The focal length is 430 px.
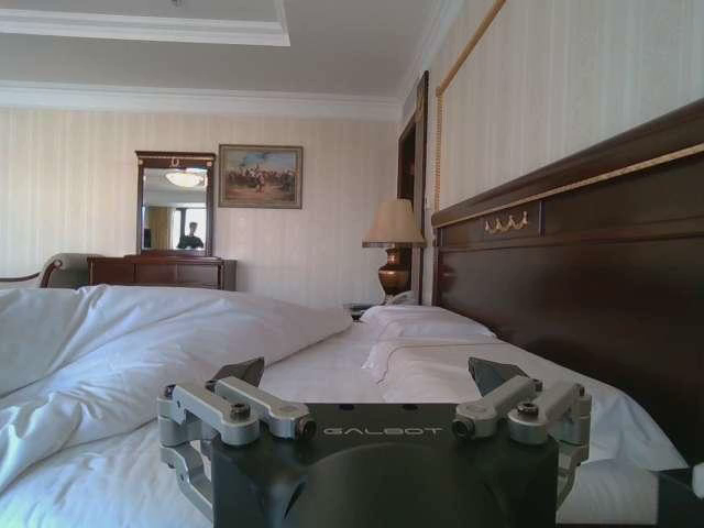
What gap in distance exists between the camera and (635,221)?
2.835 feet

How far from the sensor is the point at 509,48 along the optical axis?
1.61m

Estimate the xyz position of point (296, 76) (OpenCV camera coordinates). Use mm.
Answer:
(-429, -1652, 3706)

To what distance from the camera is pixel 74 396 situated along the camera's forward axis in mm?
757

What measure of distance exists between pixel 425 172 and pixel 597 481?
2.57 metres

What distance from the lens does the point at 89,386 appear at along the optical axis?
794 mm

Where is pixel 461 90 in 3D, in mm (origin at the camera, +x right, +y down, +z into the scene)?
(600, -921, 2231)

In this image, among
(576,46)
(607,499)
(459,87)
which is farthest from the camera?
(459,87)

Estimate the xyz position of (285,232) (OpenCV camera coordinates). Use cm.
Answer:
(-58.4, -33.7, 415.4)

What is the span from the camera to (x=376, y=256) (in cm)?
417.5

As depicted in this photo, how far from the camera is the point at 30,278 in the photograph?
3987mm

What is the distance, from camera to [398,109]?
4.17 m

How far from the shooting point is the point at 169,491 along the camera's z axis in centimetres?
63.1

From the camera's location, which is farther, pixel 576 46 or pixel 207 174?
pixel 207 174

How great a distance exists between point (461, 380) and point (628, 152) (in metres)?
0.58

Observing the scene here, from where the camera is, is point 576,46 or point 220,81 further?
point 220,81

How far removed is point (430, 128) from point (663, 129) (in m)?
2.22

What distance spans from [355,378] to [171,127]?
3.72m

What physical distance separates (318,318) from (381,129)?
2.99 metres

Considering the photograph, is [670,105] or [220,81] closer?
[670,105]

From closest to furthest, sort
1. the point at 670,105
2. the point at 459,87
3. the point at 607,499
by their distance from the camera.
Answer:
1. the point at 607,499
2. the point at 670,105
3. the point at 459,87

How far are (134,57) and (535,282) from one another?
3535 mm

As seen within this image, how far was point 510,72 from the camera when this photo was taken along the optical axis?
1.61 metres
